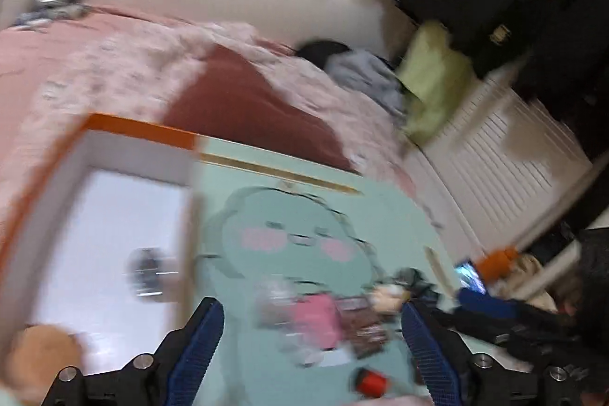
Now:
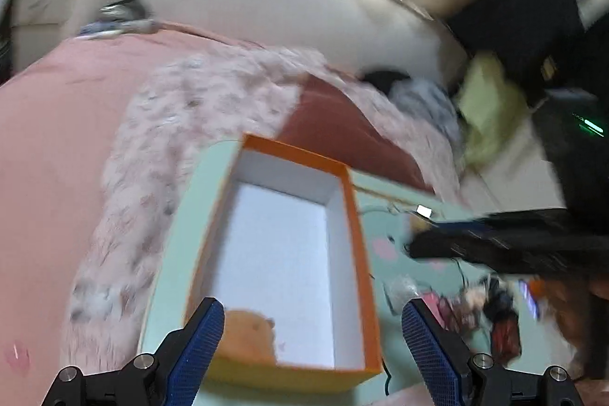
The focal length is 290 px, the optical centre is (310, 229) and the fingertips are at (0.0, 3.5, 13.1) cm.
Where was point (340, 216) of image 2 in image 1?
[184, 201]
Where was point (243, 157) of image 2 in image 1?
[89, 139]
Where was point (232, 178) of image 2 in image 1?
[67, 165]
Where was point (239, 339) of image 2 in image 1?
[31, 361]
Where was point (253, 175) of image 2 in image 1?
[107, 159]
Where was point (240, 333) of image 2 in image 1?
[33, 354]
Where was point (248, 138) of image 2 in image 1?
[92, 117]
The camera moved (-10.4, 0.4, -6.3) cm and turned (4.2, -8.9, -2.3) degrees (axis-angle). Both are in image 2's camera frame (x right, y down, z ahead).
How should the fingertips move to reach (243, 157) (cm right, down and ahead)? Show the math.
Match in image 1: (89, 139)
Lens distortion: too large to triangulate
Depth by eye ≈ 31.1 cm
Right of the camera ≈ -7.4 cm
Down from the camera ≈ -8.1 cm
Offset = (right, down, depth) - fingertips = (-7.4, -8.1, 31.1) - (0.0, 3.5, 13.1) = (-7.4, -11.6, 18.0) cm
Between the fingers? no
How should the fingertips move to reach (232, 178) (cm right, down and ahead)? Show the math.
Match in image 1: (67, 165)
Lens distortion: too large to triangulate
Depth by eye ≈ 32.3 cm
Right of the camera ≈ -9.1 cm
Down from the camera ≈ -5.9 cm
Offset = (right, down, depth) - fingertips = (-9.1, -5.9, 32.3) - (0.0, 3.5, 13.1) = (-9.1, -9.4, 19.2) cm
Between the fingers? no
